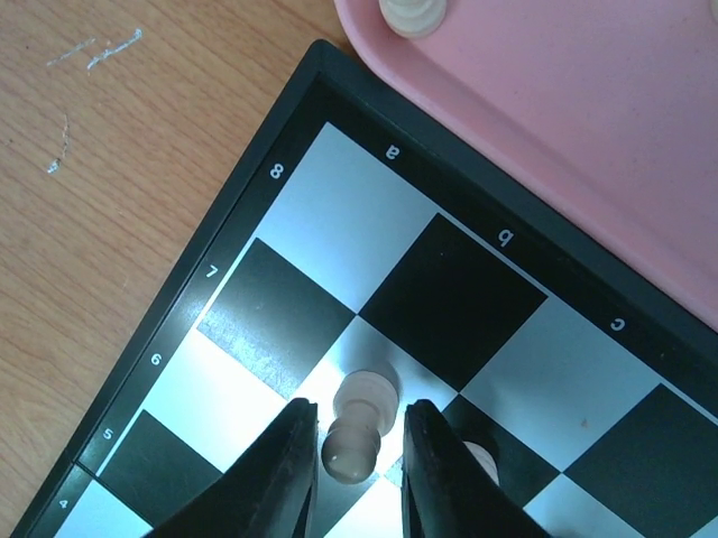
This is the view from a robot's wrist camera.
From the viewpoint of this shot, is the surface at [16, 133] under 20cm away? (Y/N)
Y.
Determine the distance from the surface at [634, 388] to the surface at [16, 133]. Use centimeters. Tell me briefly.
Measured point to point, the surface at [634, 388] and the surface at [16, 133] are 18.7cm apart.
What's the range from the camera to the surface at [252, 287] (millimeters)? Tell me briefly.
From the lens, the surface at [252, 287] is about 112mm away.
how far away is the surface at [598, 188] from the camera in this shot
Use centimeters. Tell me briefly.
The camera is separated from the surface at [598, 188] by 10.5cm.
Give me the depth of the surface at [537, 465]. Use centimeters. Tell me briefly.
The estimated depth of the surface at [537, 465] from the camera is 10.7cm.
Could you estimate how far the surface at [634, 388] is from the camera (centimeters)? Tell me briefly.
Seen from the camera, the surface at [634, 388] lies at a depth of 9.9cm.
